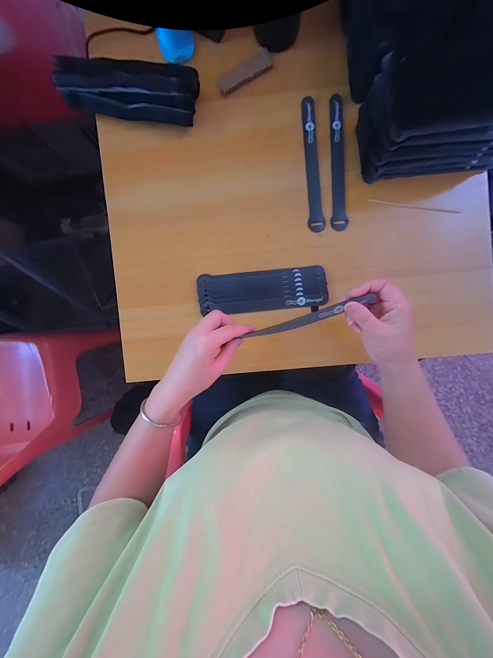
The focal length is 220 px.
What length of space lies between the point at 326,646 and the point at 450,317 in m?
0.515

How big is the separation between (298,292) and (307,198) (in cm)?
15.2

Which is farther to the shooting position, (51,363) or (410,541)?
(51,363)

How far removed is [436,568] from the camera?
0.454 feet

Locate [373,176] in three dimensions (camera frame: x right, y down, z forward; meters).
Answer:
(0.191, -0.229, 0.323)

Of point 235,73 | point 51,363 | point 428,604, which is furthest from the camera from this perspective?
point 51,363

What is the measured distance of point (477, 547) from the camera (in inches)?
5.96

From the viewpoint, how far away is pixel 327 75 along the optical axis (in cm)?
35.3

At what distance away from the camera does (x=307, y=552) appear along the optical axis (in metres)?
0.161

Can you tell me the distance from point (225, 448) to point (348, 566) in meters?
0.129

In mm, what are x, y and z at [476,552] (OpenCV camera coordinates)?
(160, 155, 150)

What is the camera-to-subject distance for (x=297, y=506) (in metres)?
0.178

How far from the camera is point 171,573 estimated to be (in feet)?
0.499

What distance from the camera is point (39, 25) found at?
40.6 cm

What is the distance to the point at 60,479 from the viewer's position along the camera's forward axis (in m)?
0.933

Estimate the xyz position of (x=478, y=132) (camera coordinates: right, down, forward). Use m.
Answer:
(0.304, -0.257, 0.282)

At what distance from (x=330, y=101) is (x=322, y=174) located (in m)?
0.123

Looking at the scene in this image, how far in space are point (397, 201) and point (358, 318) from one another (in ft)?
1.493

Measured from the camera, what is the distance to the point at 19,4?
0.386m

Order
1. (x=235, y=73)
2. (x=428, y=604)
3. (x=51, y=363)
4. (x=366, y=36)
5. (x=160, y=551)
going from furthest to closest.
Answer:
1. (x=51, y=363)
2. (x=235, y=73)
3. (x=366, y=36)
4. (x=160, y=551)
5. (x=428, y=604)

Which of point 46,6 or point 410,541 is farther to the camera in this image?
point 46,6

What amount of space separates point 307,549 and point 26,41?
0.920 meters
